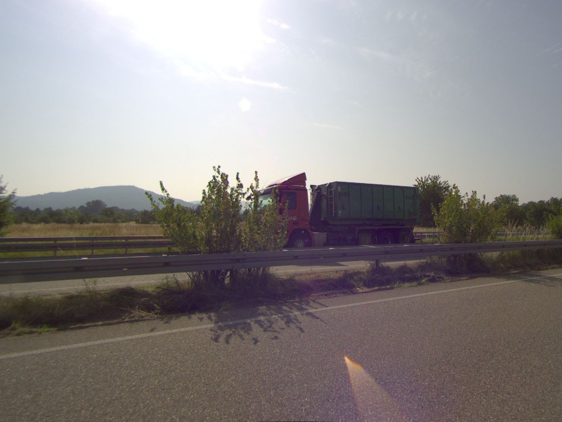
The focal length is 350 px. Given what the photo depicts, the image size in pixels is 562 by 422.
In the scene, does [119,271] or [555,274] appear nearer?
[119,271]

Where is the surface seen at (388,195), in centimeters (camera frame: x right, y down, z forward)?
(562, -78, 1779)

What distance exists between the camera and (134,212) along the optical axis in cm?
5921

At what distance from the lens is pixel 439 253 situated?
10.3 m

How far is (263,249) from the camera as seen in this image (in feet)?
23.4

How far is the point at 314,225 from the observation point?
15304mm

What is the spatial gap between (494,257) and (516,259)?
1.27 metres

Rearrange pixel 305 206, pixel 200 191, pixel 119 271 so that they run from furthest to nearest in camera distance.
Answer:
pixel 305 206 → pixel 200 191 → pixel 119 271

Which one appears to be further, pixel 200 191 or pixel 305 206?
pixel 305 206

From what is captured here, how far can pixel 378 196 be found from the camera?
57.2 feet

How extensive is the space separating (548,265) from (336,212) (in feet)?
29.0

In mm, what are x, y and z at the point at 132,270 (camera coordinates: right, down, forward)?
(-2527, 974, 6012)

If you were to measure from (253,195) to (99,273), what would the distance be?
3.06 m

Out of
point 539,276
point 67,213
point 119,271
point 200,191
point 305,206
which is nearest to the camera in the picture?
point 119,271

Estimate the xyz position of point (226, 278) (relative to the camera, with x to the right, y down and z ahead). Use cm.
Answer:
(-111, 131, 705)

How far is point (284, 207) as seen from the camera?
25.2 feet

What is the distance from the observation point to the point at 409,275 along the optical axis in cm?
889

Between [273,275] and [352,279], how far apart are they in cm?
190

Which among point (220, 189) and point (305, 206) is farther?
point (305, 206)

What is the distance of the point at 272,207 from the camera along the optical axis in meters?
7.08

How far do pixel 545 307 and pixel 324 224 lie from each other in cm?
1037

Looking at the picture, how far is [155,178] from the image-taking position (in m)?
6.88

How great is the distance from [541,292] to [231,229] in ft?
20.5
